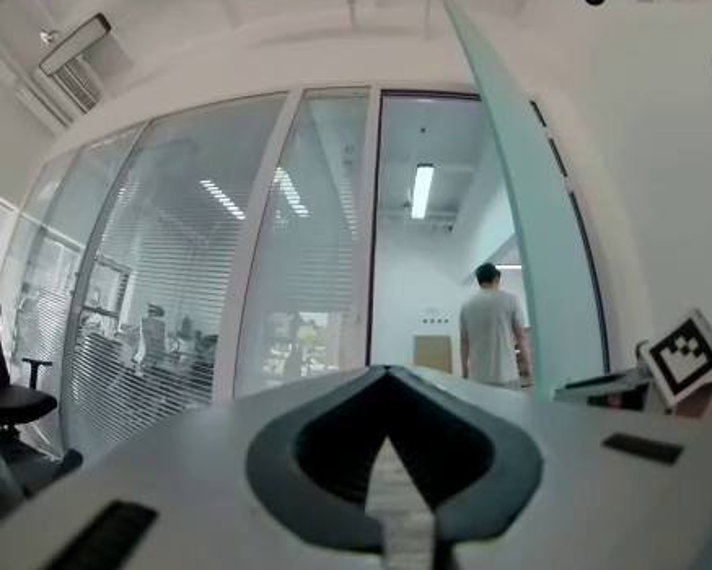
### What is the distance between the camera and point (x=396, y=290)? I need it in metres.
Roughly 4.538 metres.

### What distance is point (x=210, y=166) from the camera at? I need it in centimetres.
Roughly 108.1 centimetres.

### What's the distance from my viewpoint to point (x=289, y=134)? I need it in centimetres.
Roughly 104.7 centimetres.

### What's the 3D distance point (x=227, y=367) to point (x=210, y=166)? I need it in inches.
Roughly 37.4 inches.

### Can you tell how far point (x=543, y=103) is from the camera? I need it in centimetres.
Roughly 91.6 centimetres.

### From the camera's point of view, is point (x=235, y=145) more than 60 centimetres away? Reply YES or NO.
YES.

